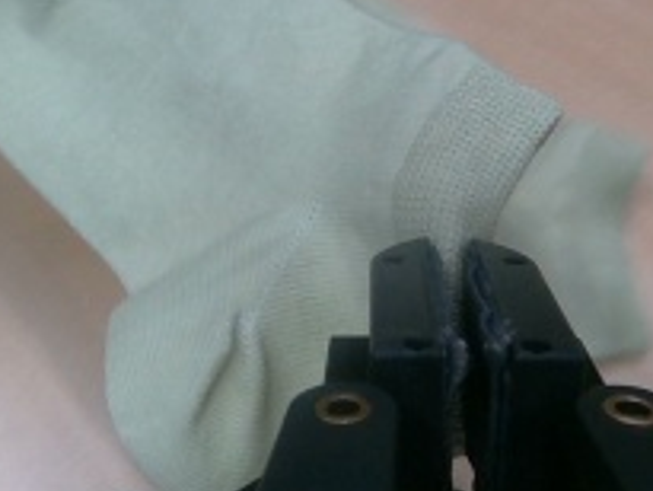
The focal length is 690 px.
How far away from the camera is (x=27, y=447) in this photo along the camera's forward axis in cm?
19.0

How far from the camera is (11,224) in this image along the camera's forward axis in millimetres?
227

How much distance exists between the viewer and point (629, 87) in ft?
0.778

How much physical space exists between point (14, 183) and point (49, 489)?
10.2 cm

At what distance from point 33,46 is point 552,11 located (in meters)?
0.179

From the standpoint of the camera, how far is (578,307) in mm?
195

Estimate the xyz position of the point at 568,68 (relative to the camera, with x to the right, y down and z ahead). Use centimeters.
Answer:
(8.7, -6.3, 24.3)

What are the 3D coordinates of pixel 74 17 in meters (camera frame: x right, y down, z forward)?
(-0.066, -0.060, 0.191)

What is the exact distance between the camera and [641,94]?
0.235 meters

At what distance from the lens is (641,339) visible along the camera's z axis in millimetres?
192

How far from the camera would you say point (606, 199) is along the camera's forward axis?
20.6cm

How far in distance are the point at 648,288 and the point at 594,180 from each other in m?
0.036

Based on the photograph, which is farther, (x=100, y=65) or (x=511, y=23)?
(x=511, y=23)

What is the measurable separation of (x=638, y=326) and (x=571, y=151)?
2.17 inches

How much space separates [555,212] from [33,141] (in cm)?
14.4

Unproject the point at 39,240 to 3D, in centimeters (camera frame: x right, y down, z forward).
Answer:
(-8.9, -0.1, 22.3)

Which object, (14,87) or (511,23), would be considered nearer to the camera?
(14,87)

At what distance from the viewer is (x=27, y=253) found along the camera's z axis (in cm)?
22.1

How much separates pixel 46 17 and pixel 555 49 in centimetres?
16.8

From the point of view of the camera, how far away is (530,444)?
0.235 ft
